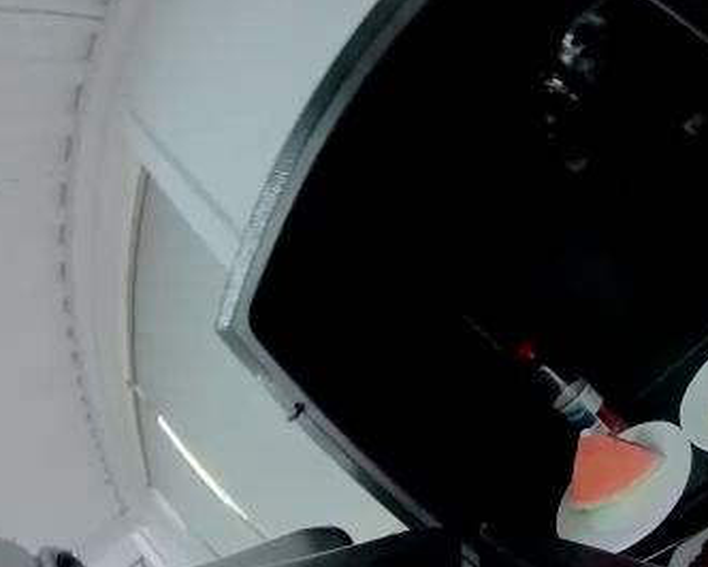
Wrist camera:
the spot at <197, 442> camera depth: 1.794 metres
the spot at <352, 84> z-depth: 0.192 metres
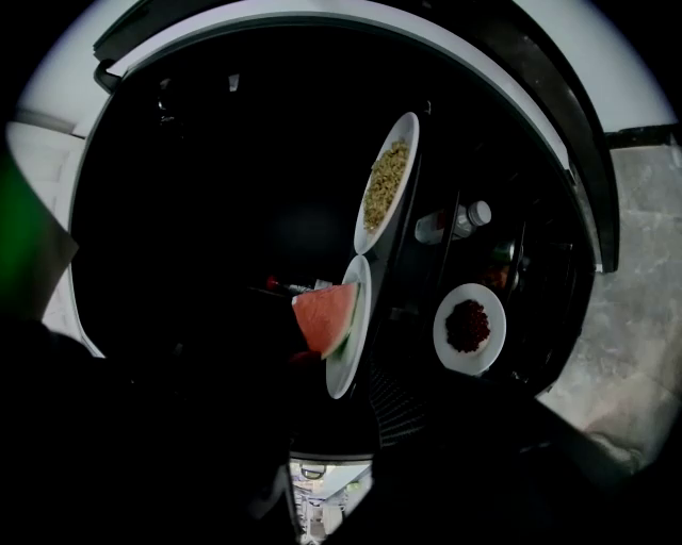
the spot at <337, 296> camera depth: 0.160 metres
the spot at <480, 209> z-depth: 0.200 metres
